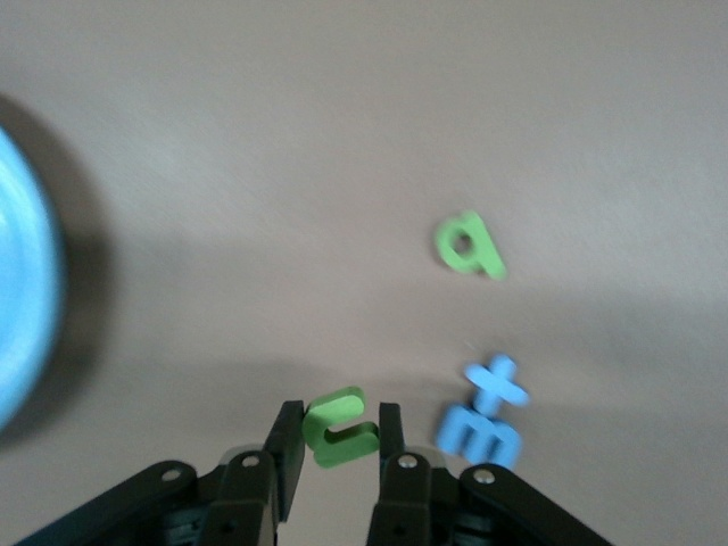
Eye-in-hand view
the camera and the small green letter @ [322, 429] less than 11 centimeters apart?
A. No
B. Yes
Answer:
A
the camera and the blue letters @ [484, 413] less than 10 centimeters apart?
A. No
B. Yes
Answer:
A
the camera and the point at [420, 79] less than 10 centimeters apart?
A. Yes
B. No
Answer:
B
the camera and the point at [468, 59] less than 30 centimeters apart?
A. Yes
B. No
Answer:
A
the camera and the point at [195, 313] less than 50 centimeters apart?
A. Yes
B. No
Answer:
A
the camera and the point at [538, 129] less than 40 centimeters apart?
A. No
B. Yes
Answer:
B
